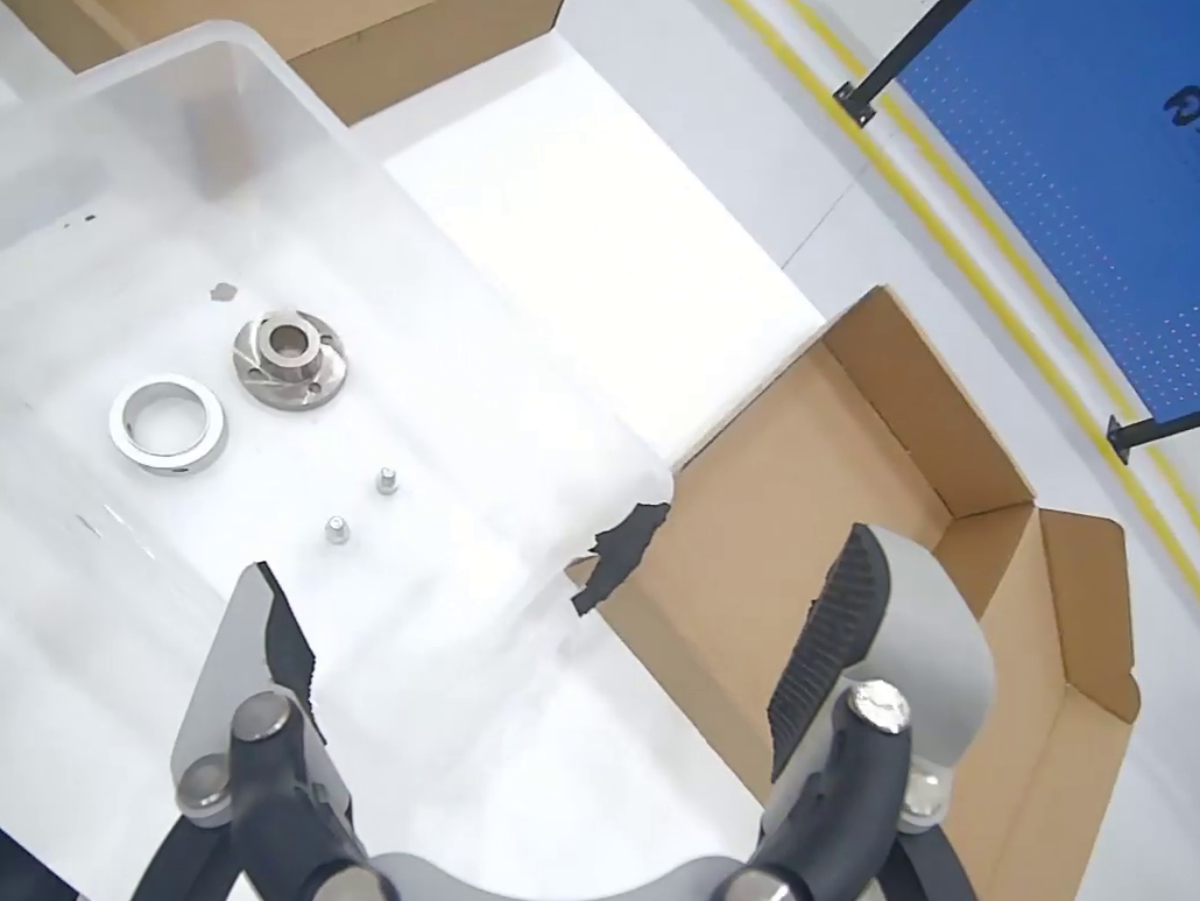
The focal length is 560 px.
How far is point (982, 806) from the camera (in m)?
0.414
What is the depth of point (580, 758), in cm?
31.9
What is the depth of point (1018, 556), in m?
0.406
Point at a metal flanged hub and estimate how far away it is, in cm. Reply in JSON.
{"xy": [286, 357], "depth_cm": 30.9}
